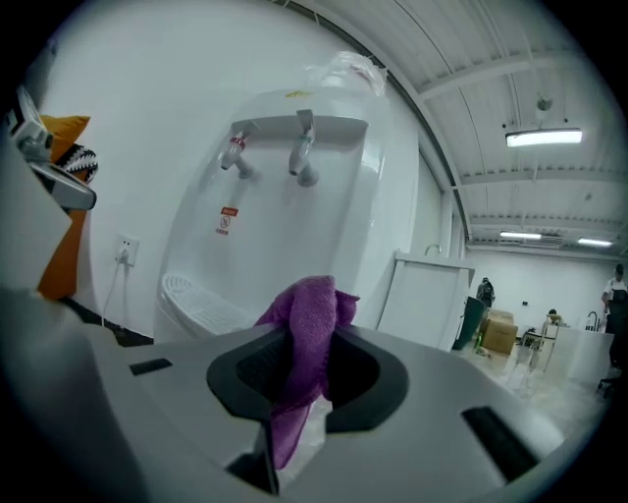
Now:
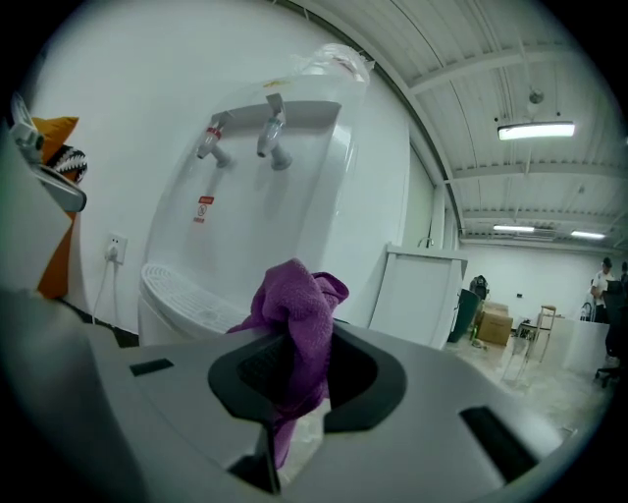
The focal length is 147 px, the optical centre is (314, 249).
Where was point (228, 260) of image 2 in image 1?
[255, 275]
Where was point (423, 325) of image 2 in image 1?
[429, 333]
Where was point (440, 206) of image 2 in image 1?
[447, 212]
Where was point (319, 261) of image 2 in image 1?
[354, 280]
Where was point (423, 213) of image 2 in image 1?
[431, 219]
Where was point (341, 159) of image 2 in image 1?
[373, 179]
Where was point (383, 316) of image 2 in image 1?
[389, 323]
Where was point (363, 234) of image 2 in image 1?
[373, 241]
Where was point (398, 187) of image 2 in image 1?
[408, 193]
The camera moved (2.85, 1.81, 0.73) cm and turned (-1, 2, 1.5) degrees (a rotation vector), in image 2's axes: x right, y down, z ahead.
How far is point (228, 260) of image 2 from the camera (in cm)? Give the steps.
Same point in image 1: (255, 275)
Lens distortion: too large to triangulate
Depth by eye: about 17.6 cm
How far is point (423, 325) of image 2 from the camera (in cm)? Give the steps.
Same point in image 1: (429, 333)
Lens distortion: too large to triangulate
Depth by eye: about 70.9 cm
